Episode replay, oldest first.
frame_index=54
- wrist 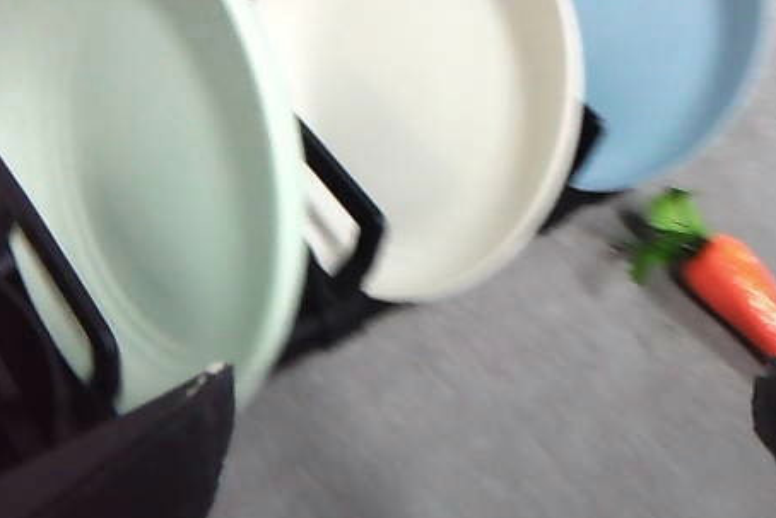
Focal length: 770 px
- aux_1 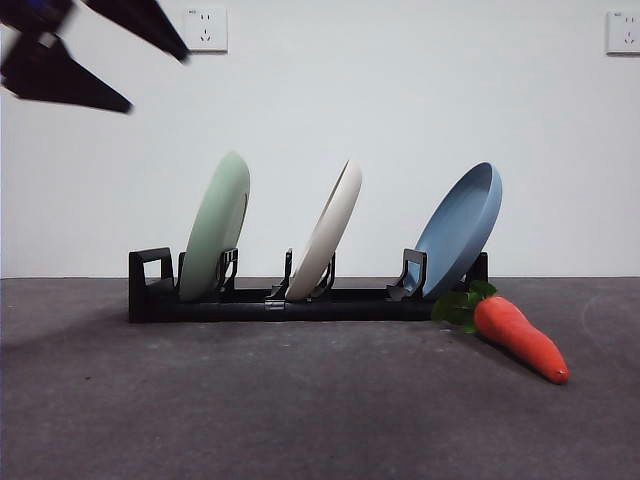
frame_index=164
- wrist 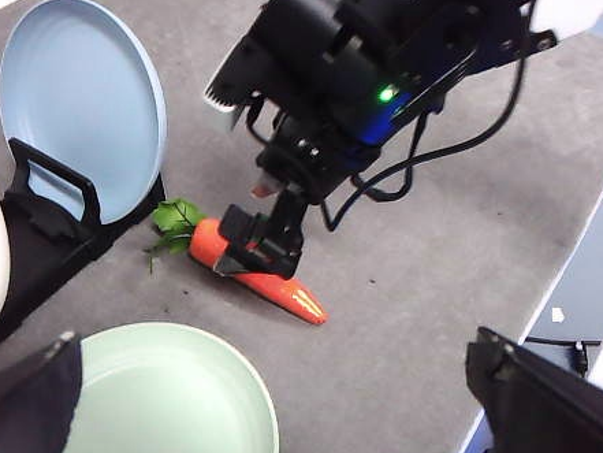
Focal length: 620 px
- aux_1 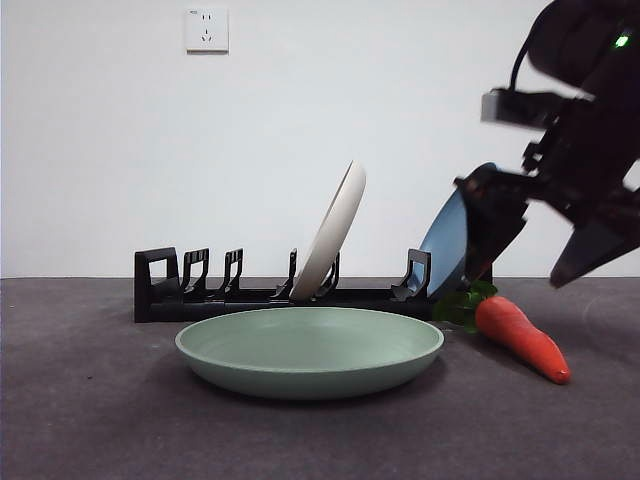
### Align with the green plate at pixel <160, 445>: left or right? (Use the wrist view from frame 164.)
Left

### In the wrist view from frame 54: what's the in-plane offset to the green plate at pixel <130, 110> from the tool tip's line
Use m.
Left: 0.150 meters, then up: 0.006 meters

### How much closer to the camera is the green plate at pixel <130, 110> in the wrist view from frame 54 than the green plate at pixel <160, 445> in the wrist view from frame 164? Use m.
0.137 meters

